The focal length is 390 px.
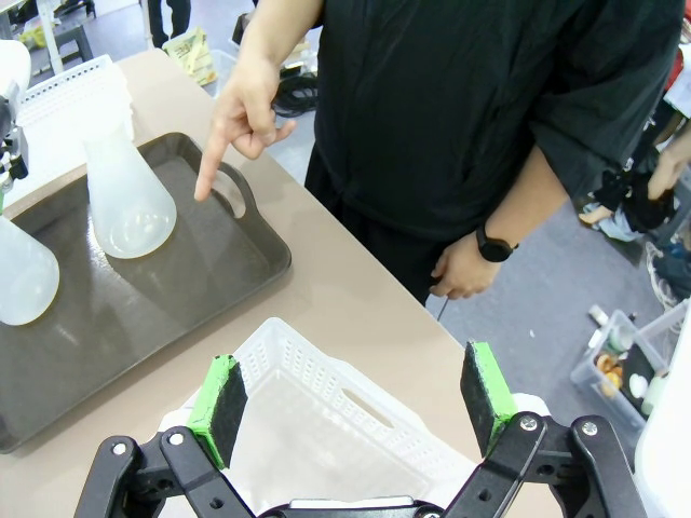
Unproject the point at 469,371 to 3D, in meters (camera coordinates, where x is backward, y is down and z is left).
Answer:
(-0.121, 0.035, -0.040)

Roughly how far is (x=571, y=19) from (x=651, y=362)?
166.3 cm

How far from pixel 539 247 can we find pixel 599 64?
164.2 centimetres

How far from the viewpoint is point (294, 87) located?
2.06 metres

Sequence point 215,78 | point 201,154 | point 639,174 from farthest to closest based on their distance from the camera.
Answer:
point 215,78 > point 639,174 > point 201,154

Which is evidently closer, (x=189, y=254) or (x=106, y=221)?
(x=106, y=221)

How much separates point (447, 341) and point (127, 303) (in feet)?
1.14

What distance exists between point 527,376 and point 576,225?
3.363 ft

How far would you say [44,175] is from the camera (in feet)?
1.43

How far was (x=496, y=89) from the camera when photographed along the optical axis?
353 millimetres

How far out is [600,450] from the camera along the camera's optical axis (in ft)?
0.23

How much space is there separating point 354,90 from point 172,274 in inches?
12.03

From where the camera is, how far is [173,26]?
183.7cm

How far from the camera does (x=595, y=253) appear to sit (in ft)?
5.97

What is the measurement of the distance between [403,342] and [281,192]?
244 millimetres

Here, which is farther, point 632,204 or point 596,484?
point 632,204

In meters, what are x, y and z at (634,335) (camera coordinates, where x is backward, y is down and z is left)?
(-1.345, 0.298, -1.243)

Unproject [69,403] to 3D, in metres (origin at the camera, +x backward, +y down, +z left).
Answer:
(-0.304, 0.137, 0.276)

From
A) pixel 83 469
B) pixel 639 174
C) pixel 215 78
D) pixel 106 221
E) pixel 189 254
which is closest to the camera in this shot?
pixel 83 469

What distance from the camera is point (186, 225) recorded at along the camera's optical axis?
442 millimetres

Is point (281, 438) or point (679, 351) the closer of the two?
point (281, 438)

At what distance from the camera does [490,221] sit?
48.6 cm

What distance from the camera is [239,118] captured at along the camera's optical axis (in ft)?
1.25
